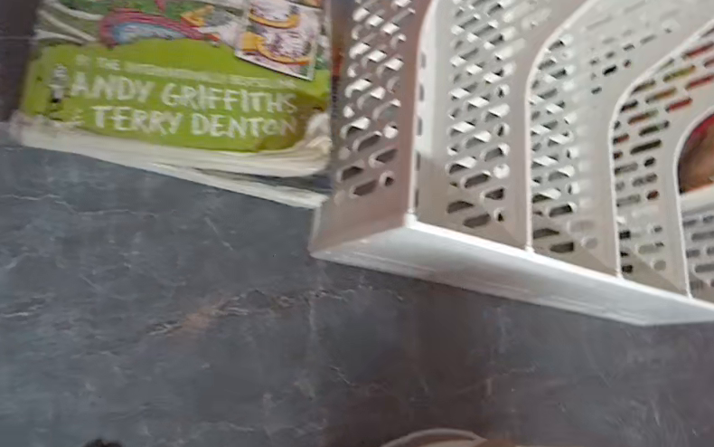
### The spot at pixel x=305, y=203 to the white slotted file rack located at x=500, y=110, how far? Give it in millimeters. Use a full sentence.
Between the spot at pixel x=305, y=203 and the white slotted file rack located at x=500, y=110, the distance is 128 mm.

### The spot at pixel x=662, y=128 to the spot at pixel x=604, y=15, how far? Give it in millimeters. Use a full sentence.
Between the spot at pixel x=662, y=128 and the spot at pixel x=604, y=15, the distance is 96 mm.

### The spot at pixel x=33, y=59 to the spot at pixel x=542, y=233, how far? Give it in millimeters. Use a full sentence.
Between the spot at pixel x=33, y=59 and the spot at pixel x=542, y=233, the distance is 319 mm.

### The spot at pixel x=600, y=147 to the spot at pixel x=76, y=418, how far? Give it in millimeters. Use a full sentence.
Between the spot at pixel x=600, y=147 and the spot at pixel x=76, y=418, the distance is 319 mm.

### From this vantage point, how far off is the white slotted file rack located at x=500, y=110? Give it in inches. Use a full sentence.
Measured from the camera, the white slotted file rack located at x=500, y=110 is 14.2 in away.

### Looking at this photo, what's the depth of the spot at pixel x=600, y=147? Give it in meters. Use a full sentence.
The spot at pixel x=600, y=147 lies at roughly 0.387 m from the camera.

